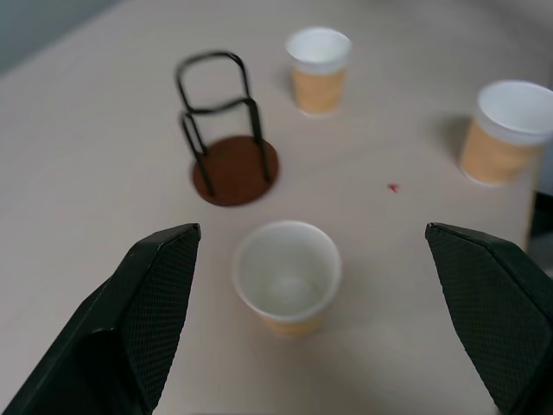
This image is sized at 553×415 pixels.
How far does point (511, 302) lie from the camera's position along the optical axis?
2.61 inches

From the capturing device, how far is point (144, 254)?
75 mm

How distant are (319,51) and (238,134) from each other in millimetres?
138

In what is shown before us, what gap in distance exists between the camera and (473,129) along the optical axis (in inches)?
13.03

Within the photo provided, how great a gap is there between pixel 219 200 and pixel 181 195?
4.9cm

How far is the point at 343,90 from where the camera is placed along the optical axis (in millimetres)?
454

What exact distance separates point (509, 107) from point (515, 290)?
33.1 cm

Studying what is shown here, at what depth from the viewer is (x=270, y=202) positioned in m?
0.372

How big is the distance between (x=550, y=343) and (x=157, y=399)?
0.076 m

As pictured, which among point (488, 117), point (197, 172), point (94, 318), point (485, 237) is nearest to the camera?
point (94, 318)

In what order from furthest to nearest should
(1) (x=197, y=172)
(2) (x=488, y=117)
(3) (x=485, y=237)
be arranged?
(1) (x=197, y=172) > (2) (x=488, y=117) > (3) (x=485, y=237)

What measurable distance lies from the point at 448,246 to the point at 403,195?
28.1 centimetres

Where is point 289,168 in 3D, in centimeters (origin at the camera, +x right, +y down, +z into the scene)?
(1.5, -4.7, 39.4)

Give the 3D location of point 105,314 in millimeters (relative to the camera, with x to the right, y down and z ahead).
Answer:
(-30, 19, 60)

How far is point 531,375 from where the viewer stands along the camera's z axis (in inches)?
2.40

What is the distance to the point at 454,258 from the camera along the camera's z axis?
8.9cm

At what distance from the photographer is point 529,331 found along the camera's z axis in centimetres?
6.2

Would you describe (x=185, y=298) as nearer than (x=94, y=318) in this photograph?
No

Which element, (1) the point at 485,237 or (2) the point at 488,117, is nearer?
(1) the point at 485,237

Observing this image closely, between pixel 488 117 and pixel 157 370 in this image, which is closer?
pixel 157 370

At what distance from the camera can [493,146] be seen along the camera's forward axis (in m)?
0.322

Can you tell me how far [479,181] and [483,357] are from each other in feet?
1.111

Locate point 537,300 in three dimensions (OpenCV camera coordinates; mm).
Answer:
(48, 17, 61)
